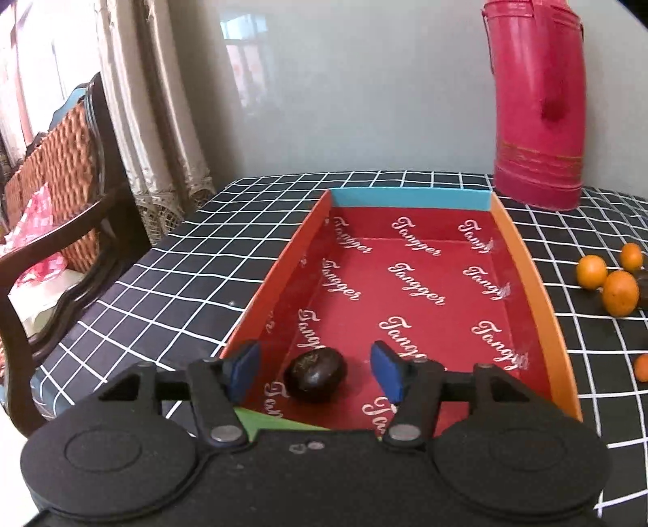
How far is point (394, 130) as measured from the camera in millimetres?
458

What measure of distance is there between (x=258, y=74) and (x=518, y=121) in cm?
44.7

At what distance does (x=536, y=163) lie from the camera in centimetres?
28.8

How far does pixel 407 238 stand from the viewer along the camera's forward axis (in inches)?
11.41

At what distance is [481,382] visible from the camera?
0.256 feet

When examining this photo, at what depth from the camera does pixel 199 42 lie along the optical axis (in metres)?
0.453

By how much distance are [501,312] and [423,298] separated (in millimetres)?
63

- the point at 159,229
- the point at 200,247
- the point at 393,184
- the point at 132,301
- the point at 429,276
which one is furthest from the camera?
the point at 159,229

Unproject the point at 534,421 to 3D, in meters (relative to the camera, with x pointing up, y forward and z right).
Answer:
(-0.036, 0.054, 0.054)

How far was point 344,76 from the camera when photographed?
1.408ft

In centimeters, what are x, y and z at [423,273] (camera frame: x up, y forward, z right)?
(0.1, 24.7, 8.9)

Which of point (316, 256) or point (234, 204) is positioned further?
point (234, 204)

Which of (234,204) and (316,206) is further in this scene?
(234,204)

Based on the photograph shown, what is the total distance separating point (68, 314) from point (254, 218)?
0.503 meters

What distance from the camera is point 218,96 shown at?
1.700 ft

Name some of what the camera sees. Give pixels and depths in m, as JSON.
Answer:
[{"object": "walled box", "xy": [527, 260], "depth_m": 0.155}, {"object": "red flask", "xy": [539, 106], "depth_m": 0.237}]

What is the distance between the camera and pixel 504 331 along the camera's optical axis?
7.03 inches

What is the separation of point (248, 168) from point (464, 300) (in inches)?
20.61
